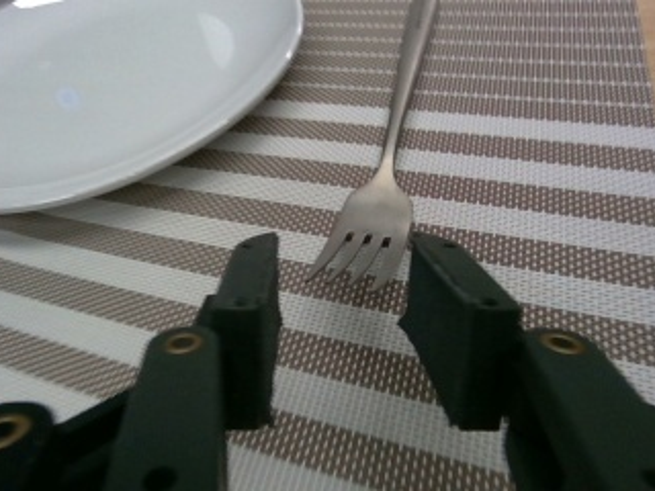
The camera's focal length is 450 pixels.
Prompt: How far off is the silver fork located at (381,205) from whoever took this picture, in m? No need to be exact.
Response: Roughly 0.14 m

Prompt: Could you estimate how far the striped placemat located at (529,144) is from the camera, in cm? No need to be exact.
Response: Roughly 16 cm

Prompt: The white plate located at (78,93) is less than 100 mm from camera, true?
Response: No

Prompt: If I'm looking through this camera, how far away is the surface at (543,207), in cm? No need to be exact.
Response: Roughly 14 cm

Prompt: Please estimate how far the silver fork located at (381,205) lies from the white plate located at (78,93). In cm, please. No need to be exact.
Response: Roughly 16 cm

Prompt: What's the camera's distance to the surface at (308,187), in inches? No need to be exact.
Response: Roughly 6 in

